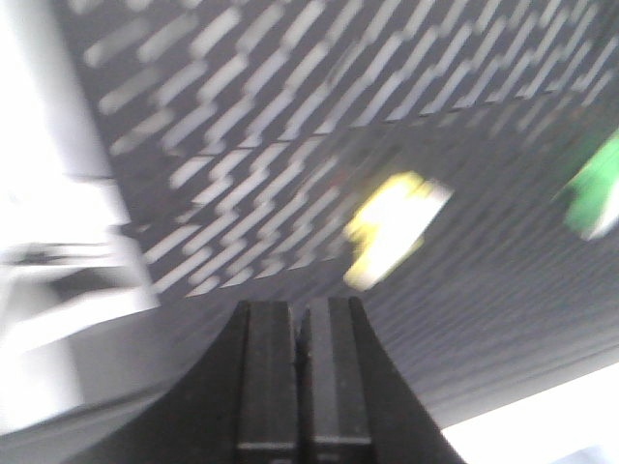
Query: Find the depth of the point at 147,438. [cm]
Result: Roughly 6.5 centimetres.
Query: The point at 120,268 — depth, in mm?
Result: Somewhere near 209 millimetres.
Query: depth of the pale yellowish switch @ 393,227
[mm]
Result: It's 236 millimetres away.
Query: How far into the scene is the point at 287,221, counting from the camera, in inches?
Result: It's about 8.6 inches away.
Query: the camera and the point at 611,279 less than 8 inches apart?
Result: no
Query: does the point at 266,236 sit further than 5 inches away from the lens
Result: yes
